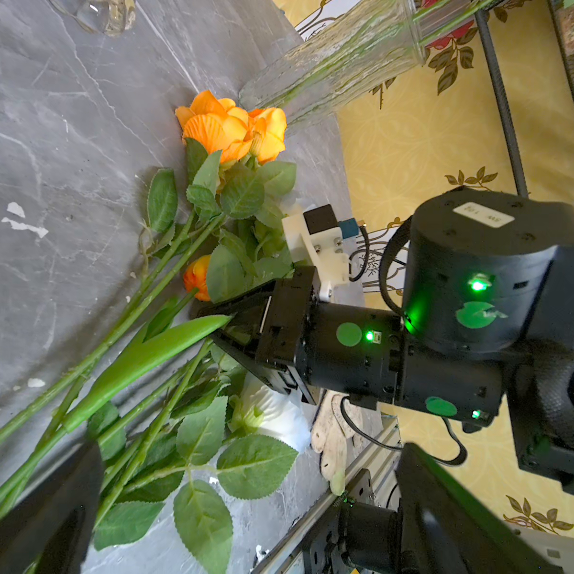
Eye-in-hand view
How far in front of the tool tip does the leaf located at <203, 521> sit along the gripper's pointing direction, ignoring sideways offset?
0.054 m
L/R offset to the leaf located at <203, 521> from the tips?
left: 0.027 m
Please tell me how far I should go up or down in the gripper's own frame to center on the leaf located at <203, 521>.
down: 0.132 m
